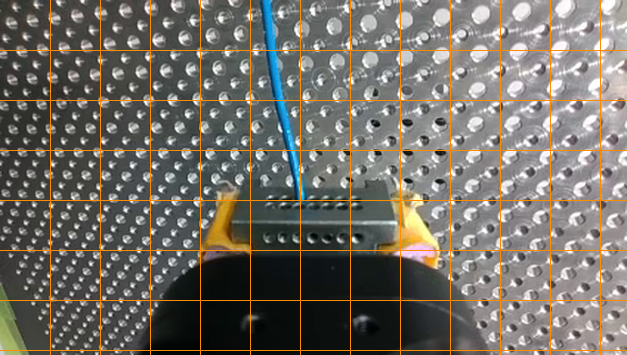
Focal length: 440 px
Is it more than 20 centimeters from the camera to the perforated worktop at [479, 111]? yes
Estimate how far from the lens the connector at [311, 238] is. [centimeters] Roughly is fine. 13 centimeters
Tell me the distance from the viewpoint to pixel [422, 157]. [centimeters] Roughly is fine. 28 centimeters
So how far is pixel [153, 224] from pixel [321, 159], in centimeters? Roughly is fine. 17 centimeters
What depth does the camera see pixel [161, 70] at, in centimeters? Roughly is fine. 31 centimeters
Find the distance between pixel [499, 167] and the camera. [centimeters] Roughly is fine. 27 centimeters
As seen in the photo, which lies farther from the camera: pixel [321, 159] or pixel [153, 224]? pixel [153, 224]
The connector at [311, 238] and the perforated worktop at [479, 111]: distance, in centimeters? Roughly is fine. 17 centimeters
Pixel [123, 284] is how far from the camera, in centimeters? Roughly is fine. 42 centimeters
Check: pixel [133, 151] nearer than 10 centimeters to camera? no
